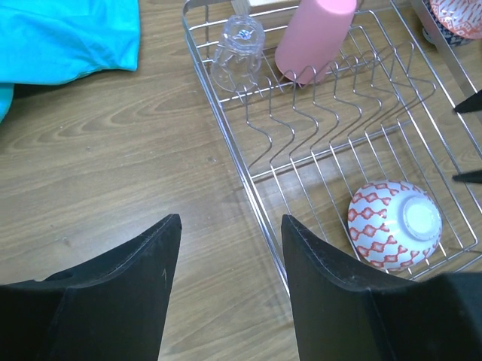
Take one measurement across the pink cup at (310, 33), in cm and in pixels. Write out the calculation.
True size ≈ 6.8 cm
Edge pixels: (289, 23), (339, 47)
Apparent size = √((339 − 289)² + (47 − 23)²) = 55 px
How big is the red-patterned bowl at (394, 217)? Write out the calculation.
True size ≈ 10.3 cm
Edge pixels: (395, 182), (395, 269)
Apparent size = 269 − 182 = 87 px
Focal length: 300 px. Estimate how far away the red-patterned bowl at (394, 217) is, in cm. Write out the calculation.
Distance from the camera = focal length × true size / apparent size = 300 × 10.3 / 87 = 35.5 cm
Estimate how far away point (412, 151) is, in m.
0.447
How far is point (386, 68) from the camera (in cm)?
48.2
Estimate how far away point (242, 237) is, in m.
0.369
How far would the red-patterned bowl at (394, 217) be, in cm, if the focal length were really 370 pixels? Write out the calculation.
Distance from the camera = focal length × true size / apparent size = 370 × 10.3 / 87 = 43.8 cm
